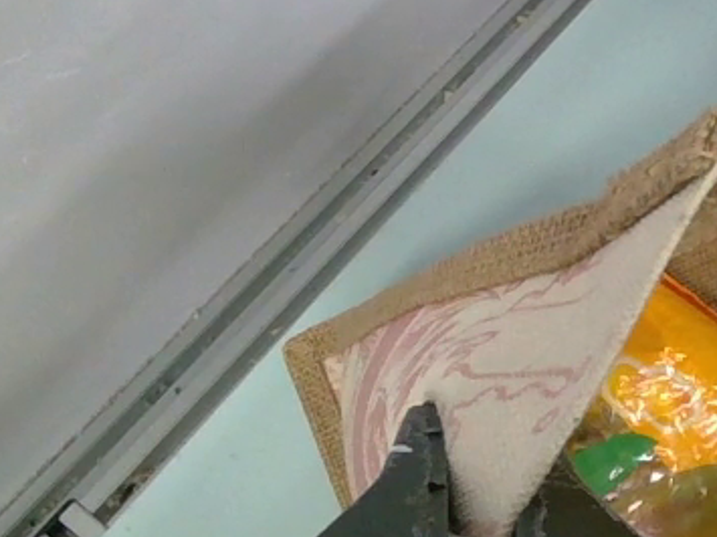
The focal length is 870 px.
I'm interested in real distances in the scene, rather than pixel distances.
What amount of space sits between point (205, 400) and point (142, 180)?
112 millimetres

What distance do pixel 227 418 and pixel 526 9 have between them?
0.338 m

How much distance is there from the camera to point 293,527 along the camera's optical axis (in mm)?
381

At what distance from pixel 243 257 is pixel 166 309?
54 mm

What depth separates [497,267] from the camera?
6.05 inches

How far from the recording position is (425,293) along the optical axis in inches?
6.83

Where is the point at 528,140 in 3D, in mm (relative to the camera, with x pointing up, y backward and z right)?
(71, -476, 94)

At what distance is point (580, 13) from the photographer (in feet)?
1.713

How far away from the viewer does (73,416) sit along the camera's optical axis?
45.2 centimetres

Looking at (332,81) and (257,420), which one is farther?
(332,81)

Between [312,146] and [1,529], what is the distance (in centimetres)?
24.5

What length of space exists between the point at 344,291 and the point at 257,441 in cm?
8.5

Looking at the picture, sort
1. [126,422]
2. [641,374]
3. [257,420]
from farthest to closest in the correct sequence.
[126,422] → [257,420] → [641,374]

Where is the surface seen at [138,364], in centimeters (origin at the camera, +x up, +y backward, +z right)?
(-5.0, -47.2, -11.1)

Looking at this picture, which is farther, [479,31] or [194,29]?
[479,31]

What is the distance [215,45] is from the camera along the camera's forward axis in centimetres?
39.1

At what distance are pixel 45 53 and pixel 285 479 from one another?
196mm

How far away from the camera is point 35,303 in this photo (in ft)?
1.279

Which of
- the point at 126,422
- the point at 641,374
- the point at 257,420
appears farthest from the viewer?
the point at 126,422

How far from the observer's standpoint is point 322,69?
462 mm

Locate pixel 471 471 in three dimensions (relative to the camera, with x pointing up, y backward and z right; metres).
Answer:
(-0.026, -0.109, 0.014)

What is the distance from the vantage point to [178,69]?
1.252ft

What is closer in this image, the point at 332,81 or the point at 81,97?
the point at 81,97
